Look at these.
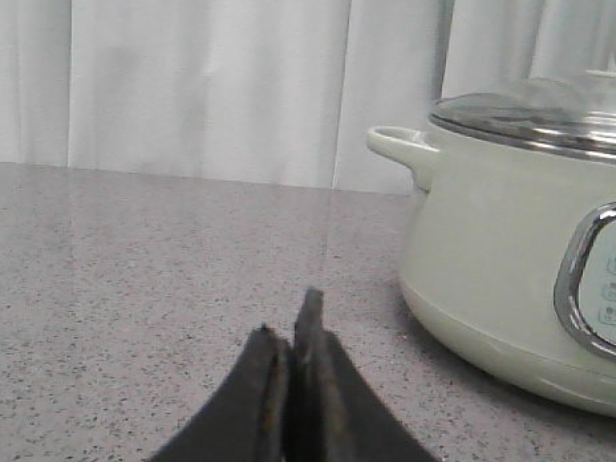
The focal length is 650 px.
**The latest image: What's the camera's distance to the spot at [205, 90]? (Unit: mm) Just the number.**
763

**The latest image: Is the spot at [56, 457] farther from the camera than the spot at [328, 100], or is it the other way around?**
spot at [328, 100]

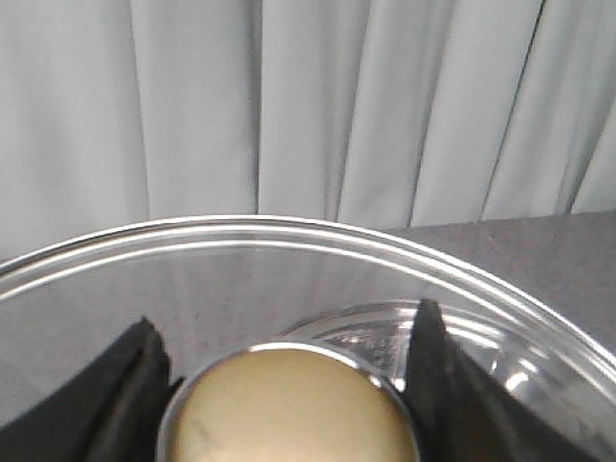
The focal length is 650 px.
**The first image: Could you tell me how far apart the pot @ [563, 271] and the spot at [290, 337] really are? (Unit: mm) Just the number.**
165

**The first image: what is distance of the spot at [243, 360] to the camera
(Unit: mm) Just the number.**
112

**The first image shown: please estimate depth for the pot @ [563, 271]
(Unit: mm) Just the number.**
300

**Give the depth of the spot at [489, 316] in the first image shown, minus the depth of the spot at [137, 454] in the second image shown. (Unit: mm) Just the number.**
233

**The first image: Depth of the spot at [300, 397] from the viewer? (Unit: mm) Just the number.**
112

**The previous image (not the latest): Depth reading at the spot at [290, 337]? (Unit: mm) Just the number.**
395

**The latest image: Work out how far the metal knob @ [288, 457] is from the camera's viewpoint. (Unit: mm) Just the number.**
93

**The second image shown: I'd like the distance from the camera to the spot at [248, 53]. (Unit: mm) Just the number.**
614

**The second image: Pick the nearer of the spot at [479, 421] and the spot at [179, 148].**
spot at [479, 421]

